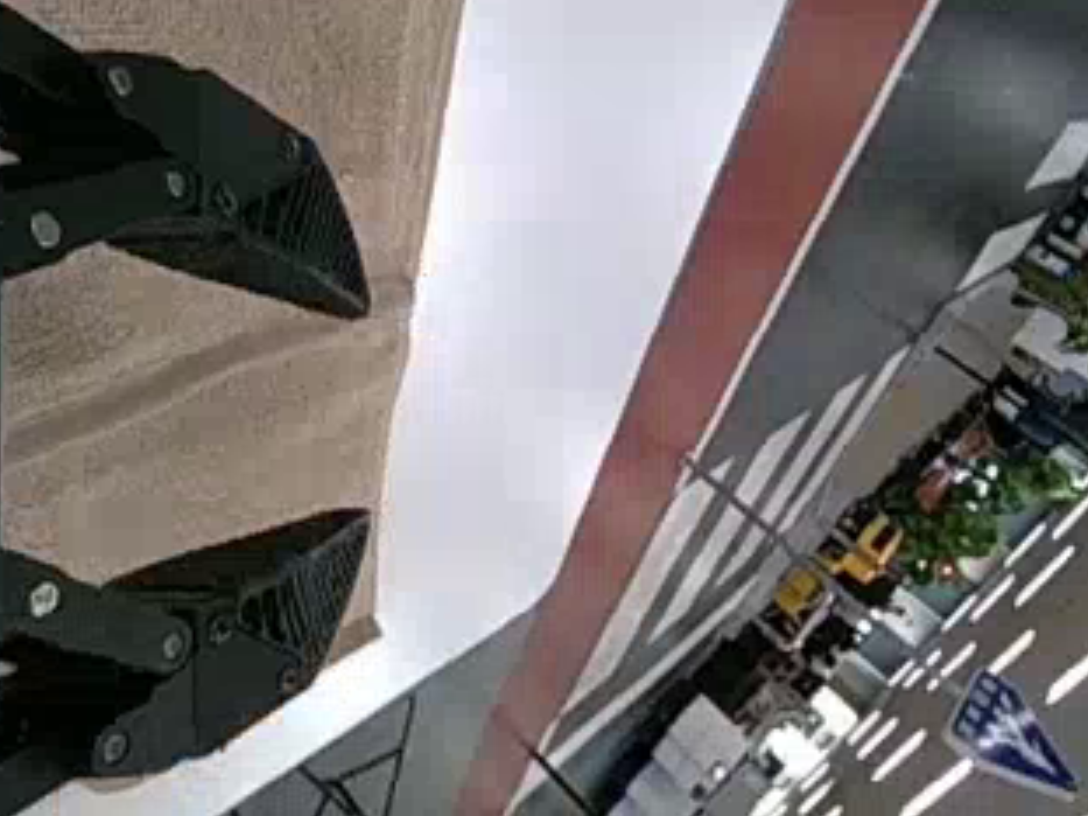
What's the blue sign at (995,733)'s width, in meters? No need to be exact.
0.4
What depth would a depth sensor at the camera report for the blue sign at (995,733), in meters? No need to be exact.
2.8
